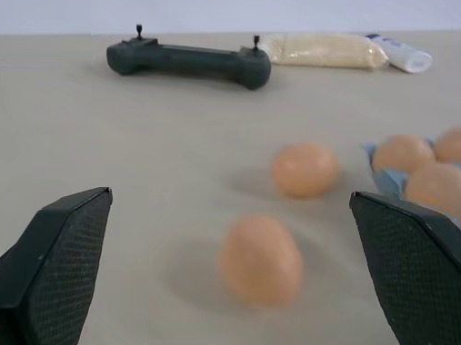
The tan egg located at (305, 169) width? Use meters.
Best guess: 0.049 meters.

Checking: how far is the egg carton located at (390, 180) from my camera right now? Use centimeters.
The egg carton located at (390, 180) sits about 23.4 centimeters away.

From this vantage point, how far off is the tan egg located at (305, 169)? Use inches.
The tan egg located at (305, 169) sits about 9.6 inches away.

